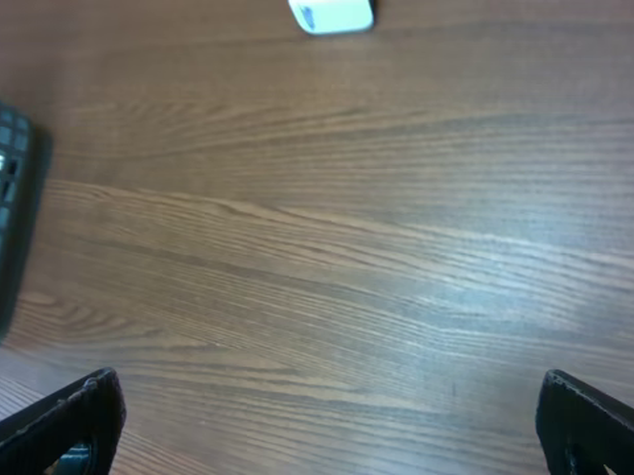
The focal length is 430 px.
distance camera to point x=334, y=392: 16.3in
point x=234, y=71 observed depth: 21.4in
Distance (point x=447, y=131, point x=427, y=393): 9.9in
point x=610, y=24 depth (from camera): 15.0in
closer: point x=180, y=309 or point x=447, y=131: point x=447, y=131
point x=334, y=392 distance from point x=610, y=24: 17.0in
